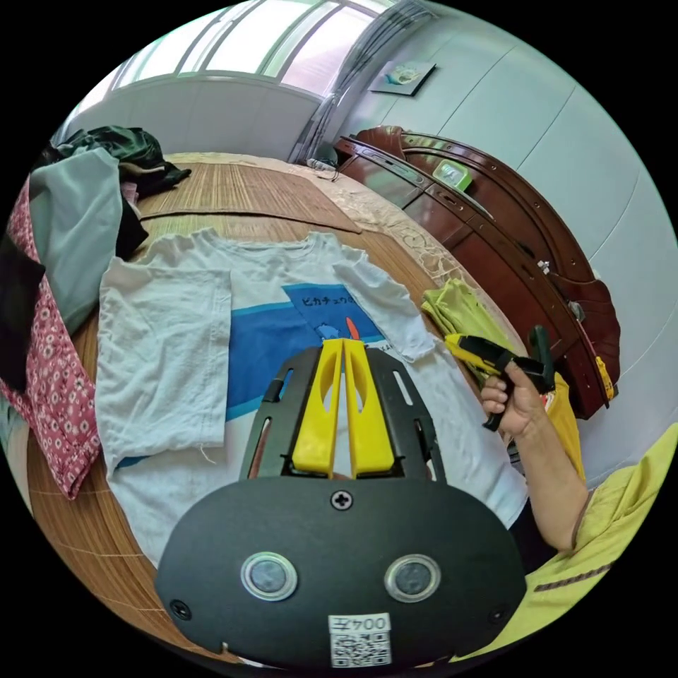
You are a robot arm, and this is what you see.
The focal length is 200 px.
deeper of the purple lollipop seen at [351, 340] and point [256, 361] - Purple lollipop not found
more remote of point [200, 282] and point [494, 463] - Point [494, 463]
